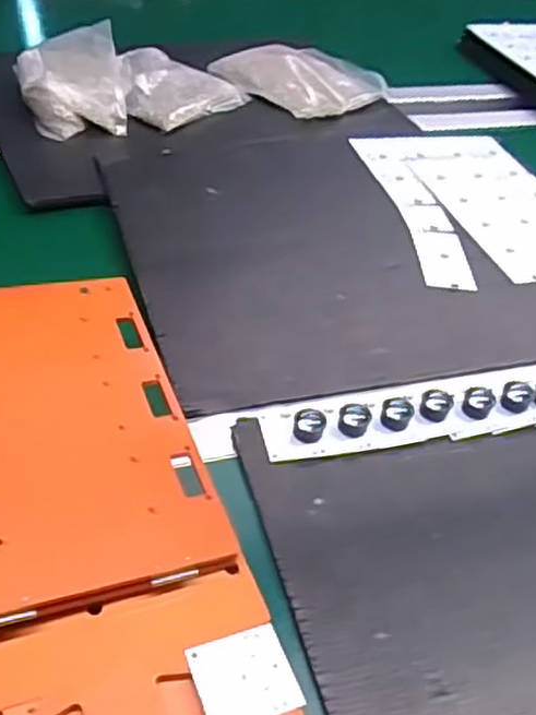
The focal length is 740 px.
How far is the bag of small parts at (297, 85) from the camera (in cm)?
92.0
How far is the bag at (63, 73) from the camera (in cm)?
81.4
